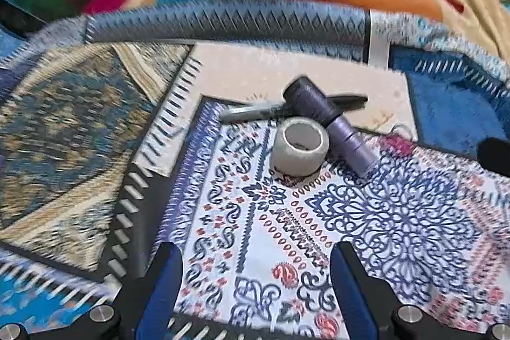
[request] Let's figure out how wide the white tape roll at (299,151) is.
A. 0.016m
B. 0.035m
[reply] B. 0.035m
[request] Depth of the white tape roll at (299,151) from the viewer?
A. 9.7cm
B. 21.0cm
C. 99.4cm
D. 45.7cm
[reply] B. 21.0cm
